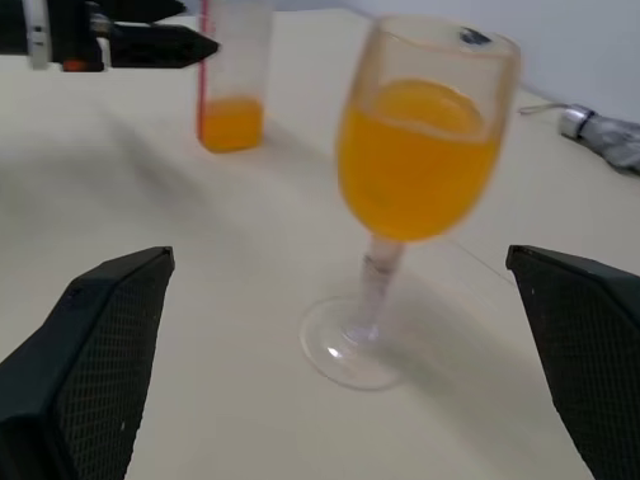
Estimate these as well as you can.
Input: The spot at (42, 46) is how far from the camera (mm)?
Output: 302 mm.
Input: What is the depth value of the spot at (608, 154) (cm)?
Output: 54.5 cm.
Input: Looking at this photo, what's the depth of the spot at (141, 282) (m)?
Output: 0.083 m.
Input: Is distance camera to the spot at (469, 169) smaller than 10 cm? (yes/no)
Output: No.
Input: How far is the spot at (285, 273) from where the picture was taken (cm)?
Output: 33.2 cm.
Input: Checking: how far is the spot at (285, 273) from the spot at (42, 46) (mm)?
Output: 214 mm.
